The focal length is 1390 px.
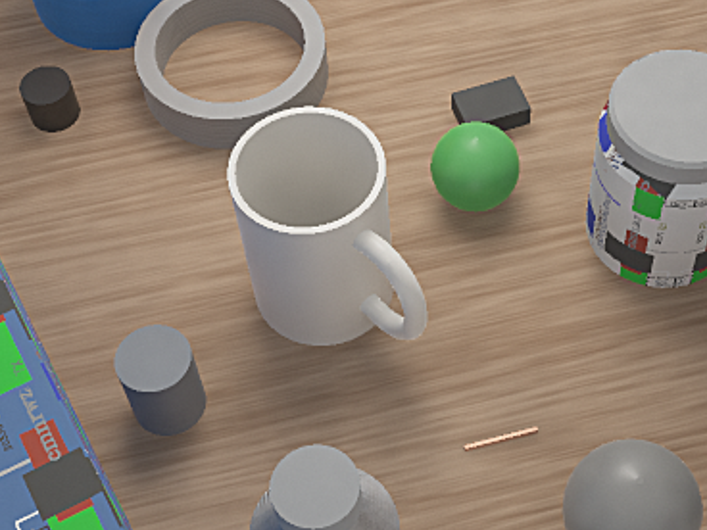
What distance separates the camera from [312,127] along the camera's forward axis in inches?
23.87

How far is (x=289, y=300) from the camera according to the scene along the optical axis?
24.09 inches

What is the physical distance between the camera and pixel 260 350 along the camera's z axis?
0.642 meters

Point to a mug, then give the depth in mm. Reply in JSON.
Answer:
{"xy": [325, 262], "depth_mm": 583}

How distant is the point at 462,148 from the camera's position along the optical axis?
2.118 feet

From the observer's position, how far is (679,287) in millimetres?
646

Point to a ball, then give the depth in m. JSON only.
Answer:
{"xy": [475, 166], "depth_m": 0.643}

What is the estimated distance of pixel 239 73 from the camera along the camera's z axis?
73.2cm

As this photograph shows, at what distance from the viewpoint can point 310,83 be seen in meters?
0.697
